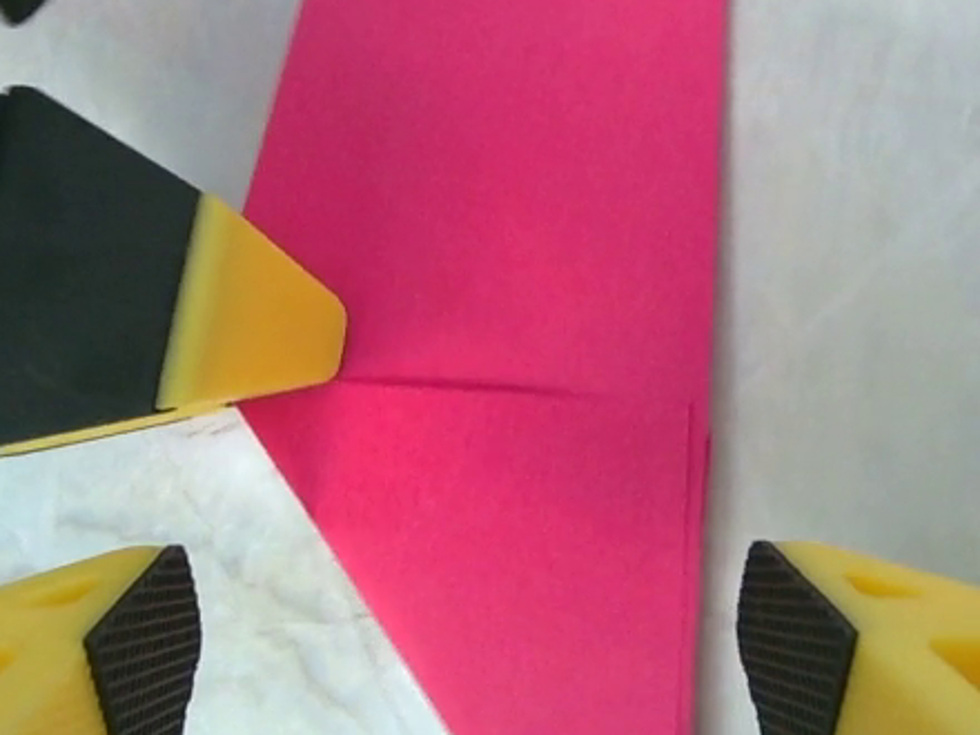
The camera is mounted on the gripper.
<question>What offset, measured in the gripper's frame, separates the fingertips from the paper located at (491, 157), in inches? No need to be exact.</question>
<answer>0 inches to the right, 0 inches up, 4 inches forward</answer>
